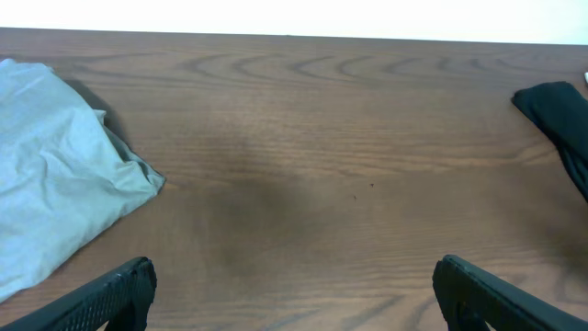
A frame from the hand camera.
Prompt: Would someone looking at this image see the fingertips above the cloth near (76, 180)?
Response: No

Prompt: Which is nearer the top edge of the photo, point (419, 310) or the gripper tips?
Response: The gripper tips

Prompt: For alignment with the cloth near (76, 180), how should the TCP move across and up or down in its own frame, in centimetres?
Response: Left by 26.4 centimetres and down by 10.0 centimetres

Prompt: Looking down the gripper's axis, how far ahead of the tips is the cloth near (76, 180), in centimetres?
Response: 24.0 centimetres

